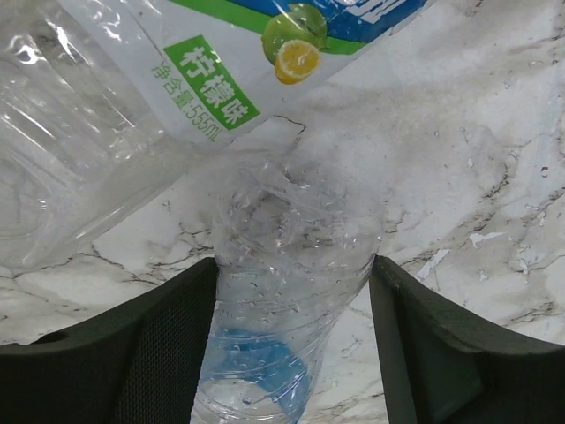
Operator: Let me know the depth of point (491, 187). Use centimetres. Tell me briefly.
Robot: The range from the camera to point (491, 187) is 17.7 centimetres.
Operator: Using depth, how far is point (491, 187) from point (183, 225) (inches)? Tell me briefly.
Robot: The straight-line distance between point (491, 187) and point (183, 225) is 5.8 inches.
